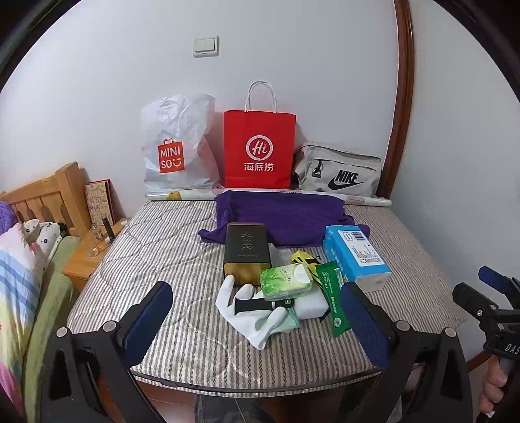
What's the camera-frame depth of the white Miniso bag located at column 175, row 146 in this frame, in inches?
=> 20.6 in.
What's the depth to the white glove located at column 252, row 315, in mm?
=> 275 mm.
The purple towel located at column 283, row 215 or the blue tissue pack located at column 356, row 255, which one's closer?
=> The blue tissue pack.
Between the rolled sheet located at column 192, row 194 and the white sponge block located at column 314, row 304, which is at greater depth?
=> The rolled sheet.
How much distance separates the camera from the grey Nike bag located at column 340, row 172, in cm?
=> 62.8 cm.
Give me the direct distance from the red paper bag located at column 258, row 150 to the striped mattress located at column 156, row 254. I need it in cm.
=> 43.1 cm.
